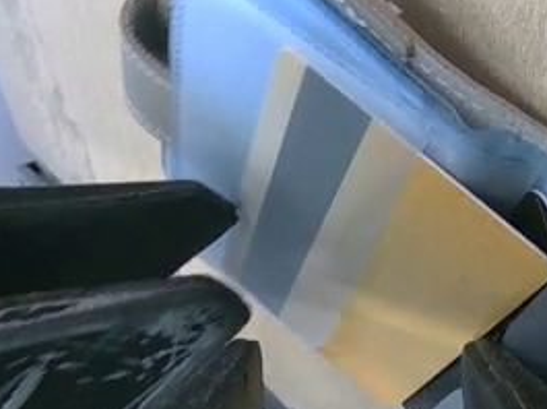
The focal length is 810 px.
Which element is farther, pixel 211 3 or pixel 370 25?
pixel 211 3

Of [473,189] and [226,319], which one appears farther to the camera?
[226,319]

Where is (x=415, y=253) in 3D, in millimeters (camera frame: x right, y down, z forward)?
(24, 8, 137)

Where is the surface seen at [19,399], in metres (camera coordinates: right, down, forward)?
(-0.043, 0.033, 0.142)

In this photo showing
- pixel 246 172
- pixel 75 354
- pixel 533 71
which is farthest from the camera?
pixel 246 172

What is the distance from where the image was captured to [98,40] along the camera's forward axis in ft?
1.094

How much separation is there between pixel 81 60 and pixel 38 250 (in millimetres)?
224

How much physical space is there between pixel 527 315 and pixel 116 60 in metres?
0.229

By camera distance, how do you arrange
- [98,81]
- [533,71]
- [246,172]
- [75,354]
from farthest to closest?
1. [98,81]
2. [246,172]
3. [75,354]
4. [533,71]

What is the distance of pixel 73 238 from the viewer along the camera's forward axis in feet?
0.545

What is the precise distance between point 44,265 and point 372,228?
6.9cm

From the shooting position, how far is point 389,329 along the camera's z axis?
15.8cm

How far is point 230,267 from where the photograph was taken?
19.1cm

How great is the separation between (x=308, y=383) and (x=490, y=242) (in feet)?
0.484

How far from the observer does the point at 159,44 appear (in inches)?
6.57

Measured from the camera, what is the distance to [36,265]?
0.169 meters

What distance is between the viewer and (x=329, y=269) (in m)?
0.160

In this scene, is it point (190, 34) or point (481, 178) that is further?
point (190, 34)

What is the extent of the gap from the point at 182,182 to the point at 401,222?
0.170 feet

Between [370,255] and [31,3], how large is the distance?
32.9 centimetres

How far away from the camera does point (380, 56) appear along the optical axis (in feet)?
0.396

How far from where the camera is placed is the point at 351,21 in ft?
0.400

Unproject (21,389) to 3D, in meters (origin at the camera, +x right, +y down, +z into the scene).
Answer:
(-0.042, 0.031, 0.141)
